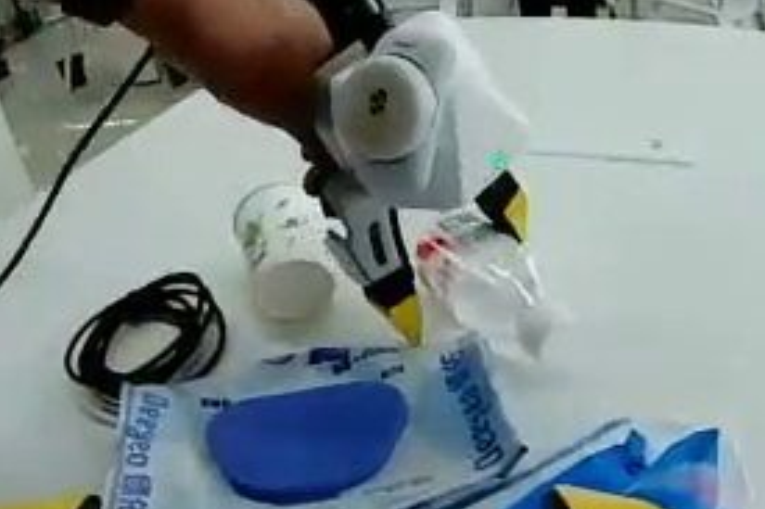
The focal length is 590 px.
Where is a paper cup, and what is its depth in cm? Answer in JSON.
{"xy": [279, 221], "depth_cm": 39.2}
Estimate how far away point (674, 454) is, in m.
0.21
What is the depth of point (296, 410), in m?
0.31
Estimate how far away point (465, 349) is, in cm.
32.0
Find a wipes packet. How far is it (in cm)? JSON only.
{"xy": [457, 449], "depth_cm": 26.8}
